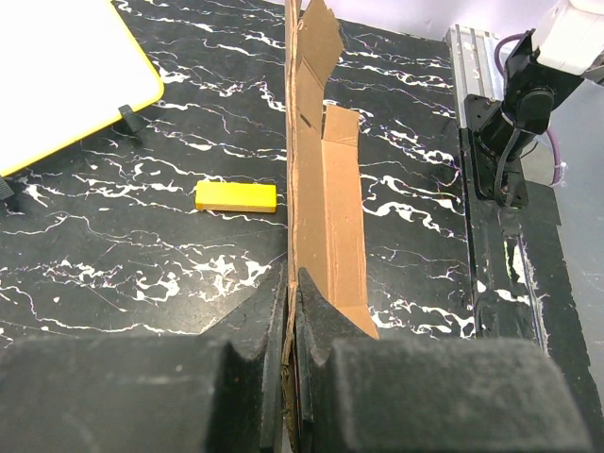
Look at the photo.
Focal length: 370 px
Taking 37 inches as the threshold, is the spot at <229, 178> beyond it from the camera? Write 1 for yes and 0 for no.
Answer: 0
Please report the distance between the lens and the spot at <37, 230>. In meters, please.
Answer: 0.37 meters
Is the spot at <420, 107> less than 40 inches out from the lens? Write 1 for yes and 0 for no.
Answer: 1
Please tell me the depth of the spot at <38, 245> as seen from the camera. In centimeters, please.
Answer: 36 centimeters
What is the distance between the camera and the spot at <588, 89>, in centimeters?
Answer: 65 centimeters
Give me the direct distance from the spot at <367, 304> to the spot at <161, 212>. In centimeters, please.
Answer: 24 centimeters
